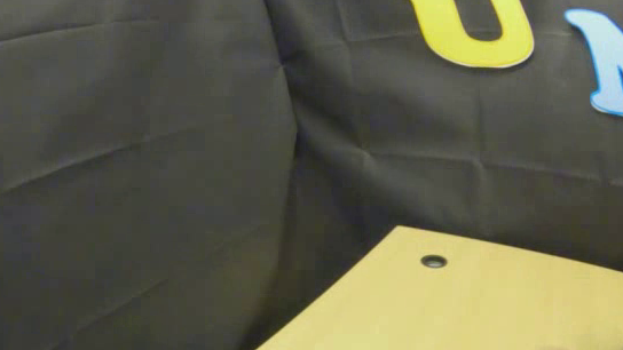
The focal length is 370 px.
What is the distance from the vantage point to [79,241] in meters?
0.630

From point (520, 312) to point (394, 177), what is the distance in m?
0.579

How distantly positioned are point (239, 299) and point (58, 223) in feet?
1.977

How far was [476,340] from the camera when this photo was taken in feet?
1.593

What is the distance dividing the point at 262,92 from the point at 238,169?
302mm

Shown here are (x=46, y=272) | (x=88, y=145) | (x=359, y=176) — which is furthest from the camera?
(x=359, y=176)

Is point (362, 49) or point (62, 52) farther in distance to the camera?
point (362, 49)

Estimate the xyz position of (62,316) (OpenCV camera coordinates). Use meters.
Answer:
(-0.511, 0.303, 0.569)

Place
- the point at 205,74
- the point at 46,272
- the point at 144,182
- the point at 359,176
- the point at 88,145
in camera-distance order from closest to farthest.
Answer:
the point at 46,272, the point at 88,145, the point at 144,182, the point at 205,74, the point at 359,176

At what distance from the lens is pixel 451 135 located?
36.87 inches

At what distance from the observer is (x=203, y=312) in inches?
34.97

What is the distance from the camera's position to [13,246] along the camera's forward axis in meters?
0.510

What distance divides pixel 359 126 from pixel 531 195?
1.735 feet

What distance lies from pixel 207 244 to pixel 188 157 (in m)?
0.266

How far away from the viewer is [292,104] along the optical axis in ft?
3.950

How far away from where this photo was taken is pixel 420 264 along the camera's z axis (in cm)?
76.1

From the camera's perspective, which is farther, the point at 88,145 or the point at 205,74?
the point at 205,74

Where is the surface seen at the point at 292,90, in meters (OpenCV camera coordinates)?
(-0.051, -0.319, 1.188)

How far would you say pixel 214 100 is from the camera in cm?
96.0

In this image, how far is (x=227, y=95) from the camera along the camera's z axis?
3.274ft

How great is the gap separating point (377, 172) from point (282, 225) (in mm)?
368

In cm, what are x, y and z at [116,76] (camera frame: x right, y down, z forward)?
(-41.2, -28.5, 72.5)

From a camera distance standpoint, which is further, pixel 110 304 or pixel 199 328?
pixel 199 328
